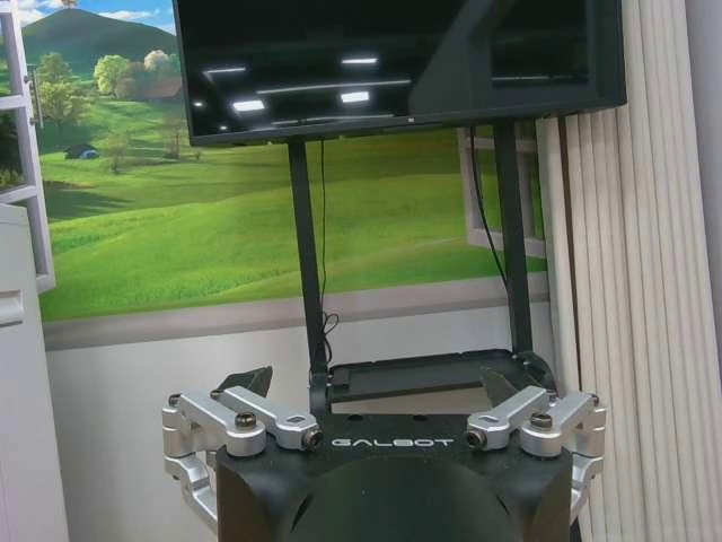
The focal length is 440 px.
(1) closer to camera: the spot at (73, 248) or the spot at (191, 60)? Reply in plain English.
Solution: The spot at (191, 60) is closer.
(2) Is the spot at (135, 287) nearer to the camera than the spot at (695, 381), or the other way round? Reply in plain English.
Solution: The spot at (695, 381) is closer to the camera.
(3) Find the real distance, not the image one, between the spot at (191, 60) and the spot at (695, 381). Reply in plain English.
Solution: It comes to 4.6 feet.
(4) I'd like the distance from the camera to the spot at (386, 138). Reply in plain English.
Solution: The spot at (386, 138) sits about 4.0 feet away.
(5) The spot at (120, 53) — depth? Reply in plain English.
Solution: The camera is 4.0 feet from the spot at (120, 53).
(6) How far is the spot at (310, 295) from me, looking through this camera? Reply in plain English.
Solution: About 3.6 feet.
